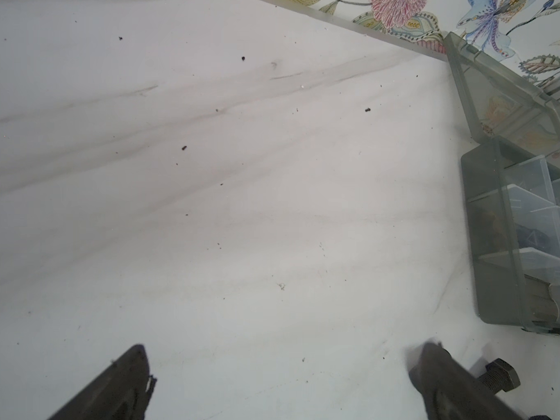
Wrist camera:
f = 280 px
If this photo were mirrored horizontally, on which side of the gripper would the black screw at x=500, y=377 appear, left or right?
Left.
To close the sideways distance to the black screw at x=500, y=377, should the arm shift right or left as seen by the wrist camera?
Right.
